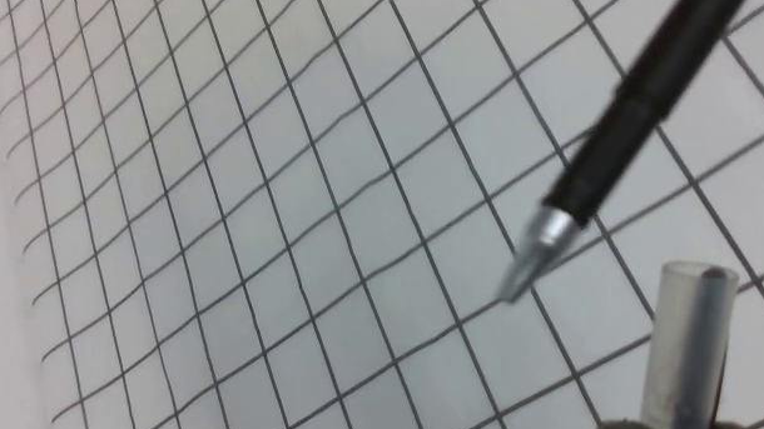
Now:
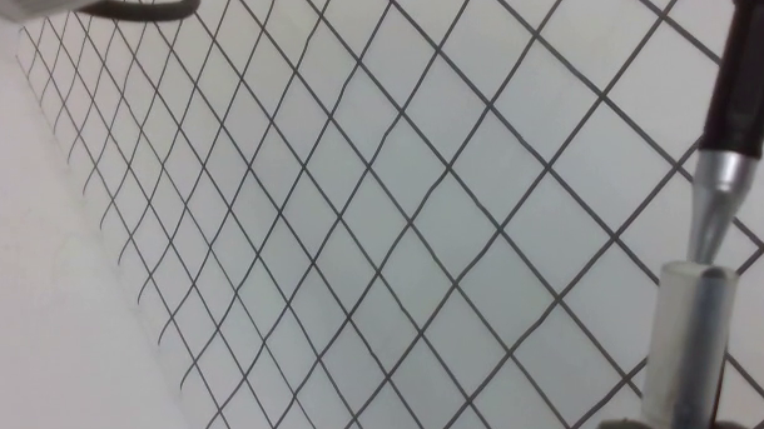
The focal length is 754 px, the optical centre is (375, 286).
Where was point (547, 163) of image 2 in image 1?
[485, 197]
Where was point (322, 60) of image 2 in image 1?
[296, 27]
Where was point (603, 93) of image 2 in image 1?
[556, 149]
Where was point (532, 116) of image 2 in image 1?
[485, 149]
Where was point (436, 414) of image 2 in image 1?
[300, 405]
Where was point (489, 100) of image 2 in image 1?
[448, 121]
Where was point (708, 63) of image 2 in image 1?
[659, 153]
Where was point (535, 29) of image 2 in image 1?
[513, 69]
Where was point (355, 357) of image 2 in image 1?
[234, 326]
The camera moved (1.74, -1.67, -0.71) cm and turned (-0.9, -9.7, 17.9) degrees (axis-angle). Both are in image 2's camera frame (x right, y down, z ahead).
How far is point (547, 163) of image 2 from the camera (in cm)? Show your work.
Same point in image 1: (485, 197)
Lens distortion: small
Without the rotation = (485, 197) rotated by (0.9, 9.7, -17.9) degrees = (582, 131)
Disparity in x = 582 - 547 = 35 px
Pixels from centre = 582 - 375 = 207 px
Depth = (focal length * move right - pixels from centre * move ahead) / disparity = (754 * 1.74 - 207 * (-0.71)) / 35 = (1311.96 - (-146.97)) / 35 = 1458.93 / 35 = 41.7 cm
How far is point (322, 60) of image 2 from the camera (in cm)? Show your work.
Same point in image 1: (296, 27)
Lens distortion: small
Without the rotation = (296, 27) rotated by (0.9, 9.7, -17.9) degrees = (345, 34)
Disparity in y = 34 - 60 = -26 px
Pixels from centre = 34 - 286 = -252 px
Depth = (focal length * move down - pixels from centre * move ahead) / disparity = (754 * (-1.67) - (-252) * (-0.71)) / (-26) = (-1259.18 - 178.92) / (-26) = -1438.1 / (-26) = 55.3 cm
